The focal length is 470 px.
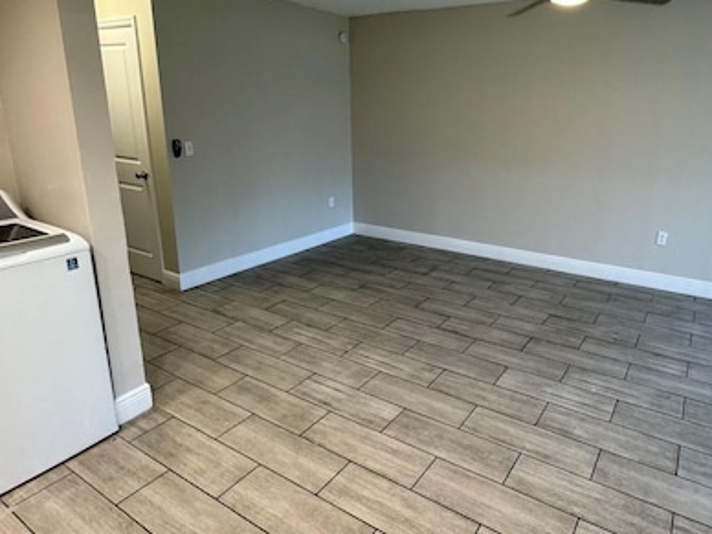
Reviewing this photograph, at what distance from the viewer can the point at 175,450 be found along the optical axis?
7.84 ft

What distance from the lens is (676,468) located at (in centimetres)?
192

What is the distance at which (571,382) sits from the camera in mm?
2560

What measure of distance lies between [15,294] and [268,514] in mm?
1283

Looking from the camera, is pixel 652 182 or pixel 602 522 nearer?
pixel 602 522

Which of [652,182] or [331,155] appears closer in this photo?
[652,182]

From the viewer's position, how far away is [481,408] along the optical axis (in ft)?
8.01

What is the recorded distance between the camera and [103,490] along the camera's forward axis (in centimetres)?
221

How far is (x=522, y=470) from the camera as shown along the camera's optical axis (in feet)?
6.66

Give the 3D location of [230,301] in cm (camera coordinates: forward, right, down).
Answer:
(389, -91, 23)

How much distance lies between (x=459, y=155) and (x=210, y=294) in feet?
8.50

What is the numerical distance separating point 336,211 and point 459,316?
241 cm

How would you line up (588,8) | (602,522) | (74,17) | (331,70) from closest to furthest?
(602,522), (74,17), (588,8), (331,70)

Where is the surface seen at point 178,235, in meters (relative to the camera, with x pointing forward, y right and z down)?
(4.03, -1.34, -0.29)

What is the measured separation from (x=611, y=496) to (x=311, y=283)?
285 centimetres

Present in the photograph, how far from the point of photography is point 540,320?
3.29 m

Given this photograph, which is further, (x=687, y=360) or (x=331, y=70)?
(x=331, y=70)

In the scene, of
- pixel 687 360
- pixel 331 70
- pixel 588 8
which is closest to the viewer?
pixel 687 360

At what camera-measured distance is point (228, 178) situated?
13.9ft

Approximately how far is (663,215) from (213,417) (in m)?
3.52

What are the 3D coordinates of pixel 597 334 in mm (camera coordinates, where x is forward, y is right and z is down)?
(3016, 1669, 464)

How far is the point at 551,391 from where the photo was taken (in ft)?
8.22

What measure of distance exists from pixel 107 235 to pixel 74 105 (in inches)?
22.8
